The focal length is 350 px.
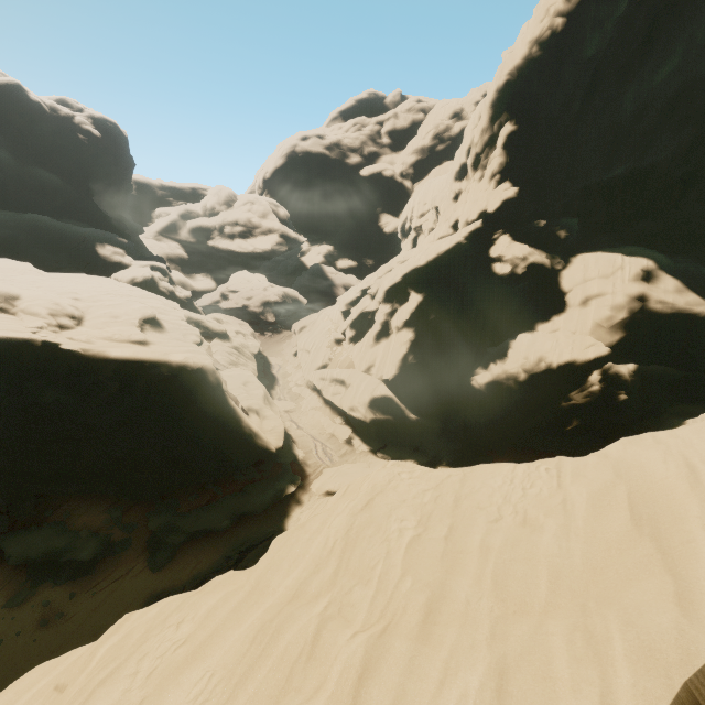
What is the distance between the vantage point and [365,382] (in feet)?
113

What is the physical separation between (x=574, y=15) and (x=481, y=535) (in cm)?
4209

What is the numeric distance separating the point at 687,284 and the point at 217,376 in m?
35.7

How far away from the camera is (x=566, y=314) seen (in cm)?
2845

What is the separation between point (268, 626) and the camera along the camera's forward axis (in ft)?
27.1

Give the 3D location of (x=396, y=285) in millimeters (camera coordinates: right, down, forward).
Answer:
(4340, -6647, 35156)

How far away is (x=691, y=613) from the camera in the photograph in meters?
5.39

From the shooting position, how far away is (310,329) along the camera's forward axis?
2000 inches

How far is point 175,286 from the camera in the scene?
157 ft

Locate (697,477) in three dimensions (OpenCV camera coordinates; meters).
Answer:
(7.52, 2.72, 7.67)

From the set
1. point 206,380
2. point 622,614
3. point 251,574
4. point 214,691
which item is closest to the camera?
point 622,614

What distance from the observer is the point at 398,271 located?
34531 millimetres

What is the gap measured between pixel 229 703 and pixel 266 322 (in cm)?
5553

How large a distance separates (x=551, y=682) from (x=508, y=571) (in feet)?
8.71

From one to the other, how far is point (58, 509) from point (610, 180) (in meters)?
53.4

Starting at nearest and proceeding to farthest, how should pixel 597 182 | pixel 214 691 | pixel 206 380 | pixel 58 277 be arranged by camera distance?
pixel 214 691 → pixel 206 380 → pixel 58 277 → pixel 597 182

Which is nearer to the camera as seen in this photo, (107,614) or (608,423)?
(107,614)

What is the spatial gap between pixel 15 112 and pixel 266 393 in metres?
58.3

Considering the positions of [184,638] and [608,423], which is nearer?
[184,638]

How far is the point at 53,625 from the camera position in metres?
17.8

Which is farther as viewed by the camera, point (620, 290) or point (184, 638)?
point (620, 290)

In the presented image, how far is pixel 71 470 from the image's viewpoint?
1983 cm

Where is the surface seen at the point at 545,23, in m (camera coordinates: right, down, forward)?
(16.90, -28.74, 30.81)
